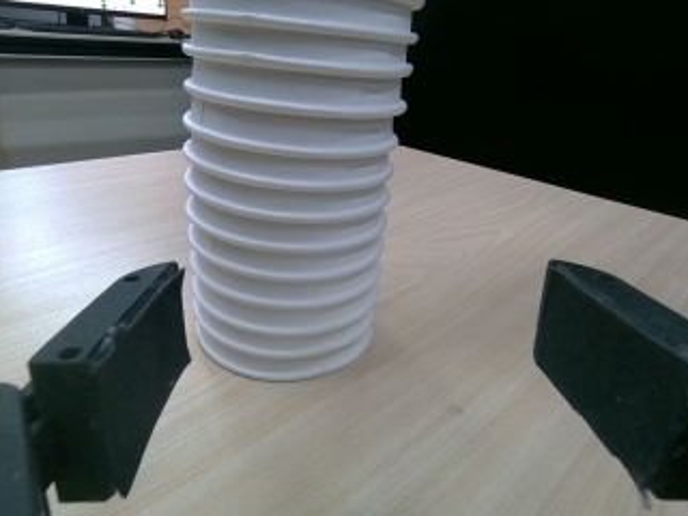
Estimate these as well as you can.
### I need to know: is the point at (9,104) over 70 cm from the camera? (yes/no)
yes

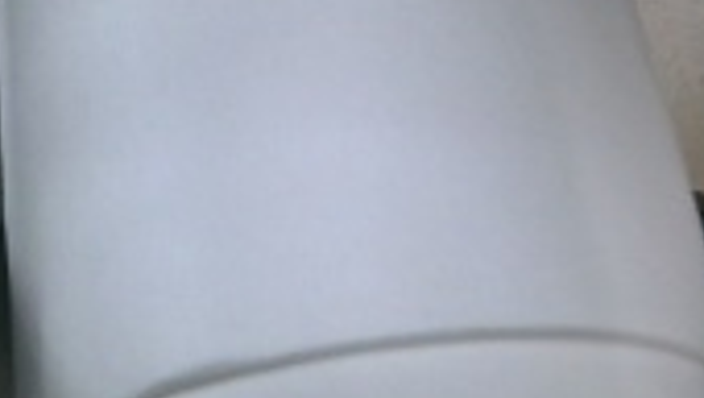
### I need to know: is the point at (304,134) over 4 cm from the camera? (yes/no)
yes

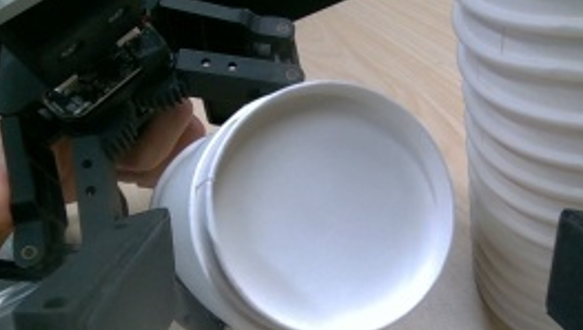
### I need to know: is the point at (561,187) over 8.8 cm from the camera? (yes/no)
yes

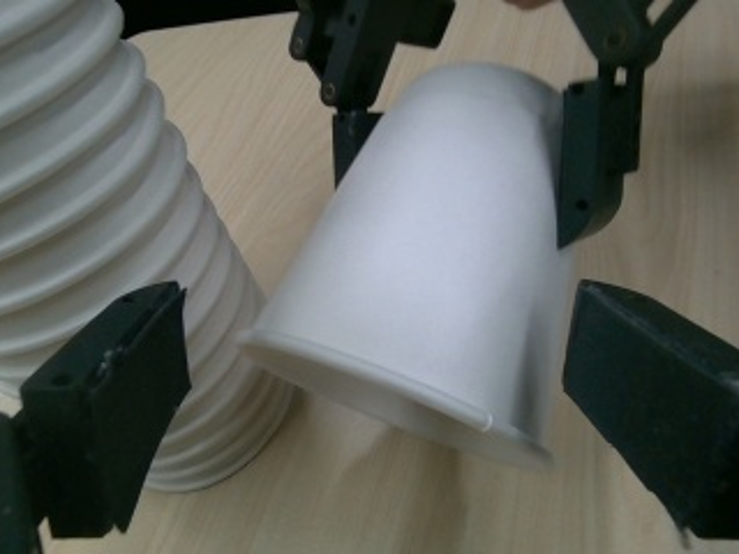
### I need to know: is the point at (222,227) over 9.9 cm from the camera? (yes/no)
yes

